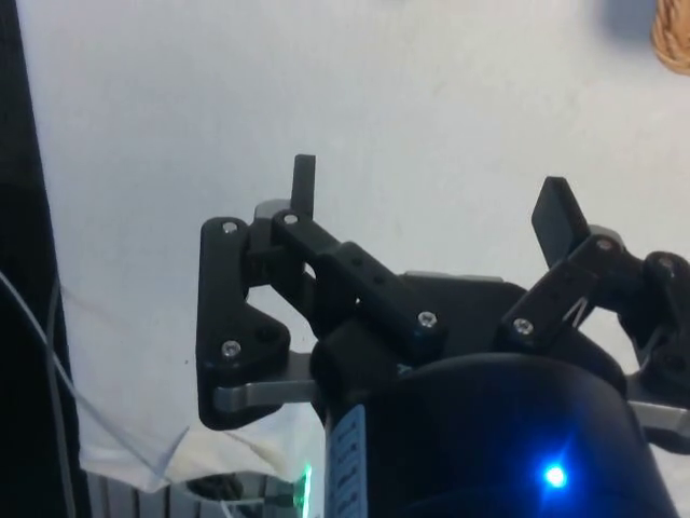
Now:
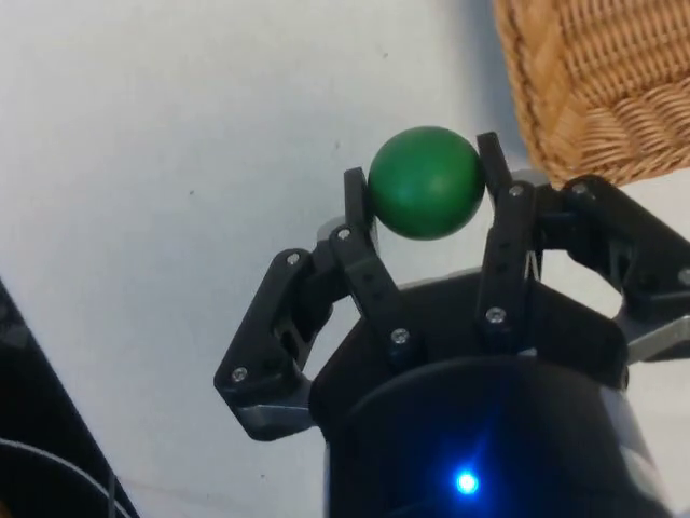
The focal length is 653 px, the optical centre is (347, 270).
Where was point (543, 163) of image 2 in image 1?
[667, 33]
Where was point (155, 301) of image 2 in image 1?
[190, 88]
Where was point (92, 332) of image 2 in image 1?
[102, 105]
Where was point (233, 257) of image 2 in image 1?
[296, 61]
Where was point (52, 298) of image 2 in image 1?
[72, 50]
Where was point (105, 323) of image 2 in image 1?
[122, 97]
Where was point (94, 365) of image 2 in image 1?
[88, 144]
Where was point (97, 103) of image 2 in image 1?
out of view
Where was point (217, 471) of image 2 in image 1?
[176, 297]
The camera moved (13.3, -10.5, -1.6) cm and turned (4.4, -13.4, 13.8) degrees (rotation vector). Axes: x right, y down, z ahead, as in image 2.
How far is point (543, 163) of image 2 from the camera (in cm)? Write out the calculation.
In image 1: (667, 33)
Lens distortion: small
Without the rotation = (667, 33) rotated by (-4.4, 13.4, -13.8) degrees = (796, -38)
Disparity in x = 796 - 543 = 253 px
Pixels from centre = 796 - 347 = 449 px
Depth = (focal length × move right - pixels from centre × move ahead) / disparity = (653 × 13.3 - 449 × (-1.6)) / 253 = (8684.9 - (-718.4)) / 253 = 9403.3 / 253 = 37.2 cm
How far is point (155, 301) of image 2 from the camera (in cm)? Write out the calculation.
In image 1: (190, 88)
Lens distortion: small
Without the rotation = (190, 88) rotated by (-4.4, 13.4, -13.8) degrees = (315, 168)
Disparity in x = 315 - 155 = 160 px
Pixels from centre = 315 - 347 = -32 px
Depth = (focal length × move right - pixels from centre × move ahead) / disparity = (653 × 13.3 - (-32) × (-1.6)) / 160 = (8684.9 - 51.2) / 160 = 8633.7 / 160 = 54.0 cm
